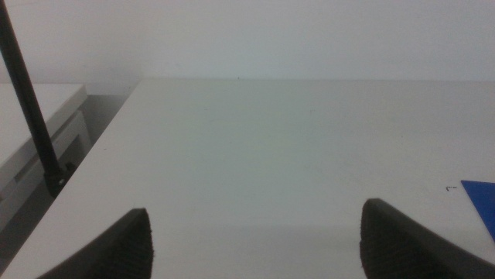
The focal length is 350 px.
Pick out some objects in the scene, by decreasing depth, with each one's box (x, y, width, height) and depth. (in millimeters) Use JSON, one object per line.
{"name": "white table", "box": [0, 84, 91, 146], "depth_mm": 452}
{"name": "black metal pole", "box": [0, 0, 67, 197], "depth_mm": 402}
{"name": "white table", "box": [4, 80, 491, 198], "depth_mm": 395}
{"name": "blue flat sheet", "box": [461, 181, 34, 60], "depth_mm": 368}

